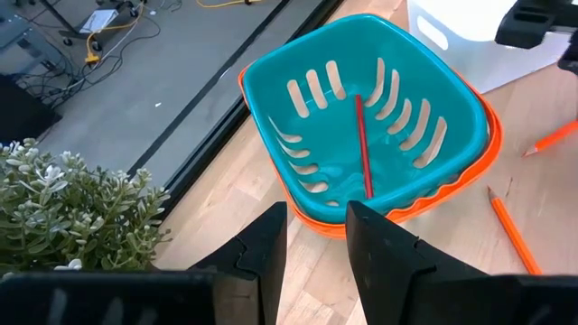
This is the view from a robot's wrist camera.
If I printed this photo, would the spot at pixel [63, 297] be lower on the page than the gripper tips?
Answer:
yes
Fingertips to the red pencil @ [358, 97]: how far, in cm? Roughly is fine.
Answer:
30 centimetres
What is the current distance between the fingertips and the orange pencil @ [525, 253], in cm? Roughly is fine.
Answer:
23 centimetres
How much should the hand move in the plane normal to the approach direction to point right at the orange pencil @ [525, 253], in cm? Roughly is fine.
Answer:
right by 18 centimetres, down by 9 centimetres
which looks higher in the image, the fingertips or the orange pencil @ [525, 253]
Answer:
the fingertips
